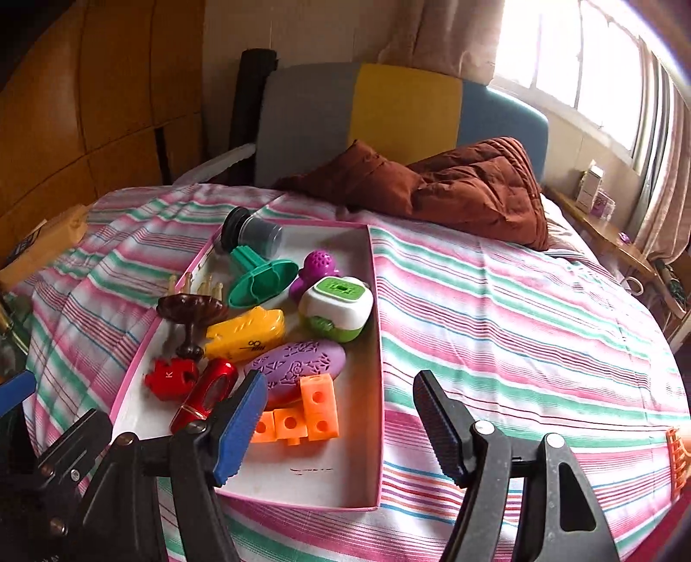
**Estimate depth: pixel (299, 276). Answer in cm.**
27.1 cm.

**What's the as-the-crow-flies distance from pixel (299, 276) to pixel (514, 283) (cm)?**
29.1 cm.

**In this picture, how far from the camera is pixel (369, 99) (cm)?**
70.8 cm.

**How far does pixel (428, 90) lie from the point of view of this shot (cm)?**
64.9 cm.

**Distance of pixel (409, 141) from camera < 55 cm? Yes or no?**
No.

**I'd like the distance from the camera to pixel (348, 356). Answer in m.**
0.209 m.

